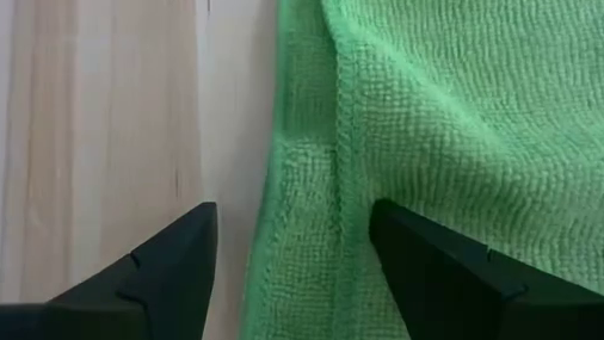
From the viewpoint of this photo, the point at 117,279 is 6.0 centimetres away.
The distance of the point at 198,57 from the point at 491,153 is about 8.1 centimetres.
The picture puts the point at 198,57 at a depth of 10.9 centimetres.
